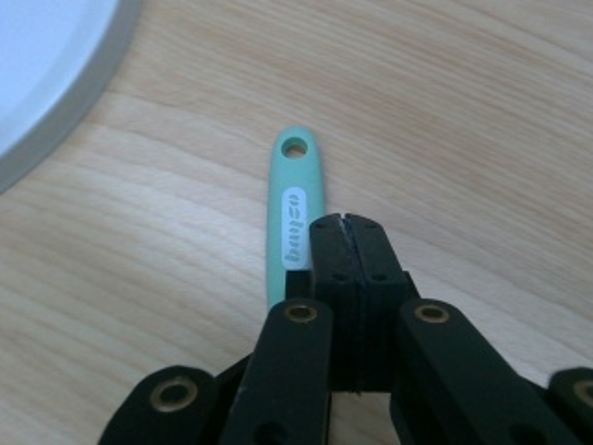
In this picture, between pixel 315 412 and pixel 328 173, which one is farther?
pixel 328 173

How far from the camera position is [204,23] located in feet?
0.505

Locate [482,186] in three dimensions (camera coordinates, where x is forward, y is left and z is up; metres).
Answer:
(0.121, -0.057, 0.011)

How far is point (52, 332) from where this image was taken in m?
0.120

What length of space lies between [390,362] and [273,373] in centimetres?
3.0

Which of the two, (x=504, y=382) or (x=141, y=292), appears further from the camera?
(x=141, y=292)

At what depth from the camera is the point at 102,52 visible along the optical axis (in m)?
0.143

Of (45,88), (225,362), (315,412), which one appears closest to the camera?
(315,412)

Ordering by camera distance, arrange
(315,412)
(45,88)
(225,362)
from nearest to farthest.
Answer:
(315,412) → (225,362) → (45,88)

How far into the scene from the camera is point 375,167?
0.127 m

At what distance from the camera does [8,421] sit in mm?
113

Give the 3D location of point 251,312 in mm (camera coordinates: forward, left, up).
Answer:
(116, 13, -26)

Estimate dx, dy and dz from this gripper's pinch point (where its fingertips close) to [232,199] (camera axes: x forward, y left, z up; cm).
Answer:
(1.6, 3.2, 1.4)

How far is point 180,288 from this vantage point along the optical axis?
0.395ft

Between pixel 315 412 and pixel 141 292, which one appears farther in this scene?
pixel 141 292

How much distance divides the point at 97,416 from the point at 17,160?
85 mm

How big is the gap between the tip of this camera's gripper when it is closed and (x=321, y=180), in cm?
2.3

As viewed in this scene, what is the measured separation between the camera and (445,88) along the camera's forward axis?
0.440 feet

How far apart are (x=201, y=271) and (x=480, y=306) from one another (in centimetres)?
8.1

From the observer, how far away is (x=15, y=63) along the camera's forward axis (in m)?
0.142

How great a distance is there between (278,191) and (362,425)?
6.3 centimetres

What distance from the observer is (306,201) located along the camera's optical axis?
9.8 cm

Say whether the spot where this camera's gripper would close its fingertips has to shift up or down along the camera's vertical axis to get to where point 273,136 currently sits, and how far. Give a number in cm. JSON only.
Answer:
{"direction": "up", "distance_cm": 3.5}

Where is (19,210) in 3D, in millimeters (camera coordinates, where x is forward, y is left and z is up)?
(135, 91, 4)

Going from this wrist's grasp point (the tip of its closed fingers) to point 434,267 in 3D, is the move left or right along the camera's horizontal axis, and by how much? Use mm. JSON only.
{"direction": "right", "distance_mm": 27}

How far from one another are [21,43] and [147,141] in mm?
59
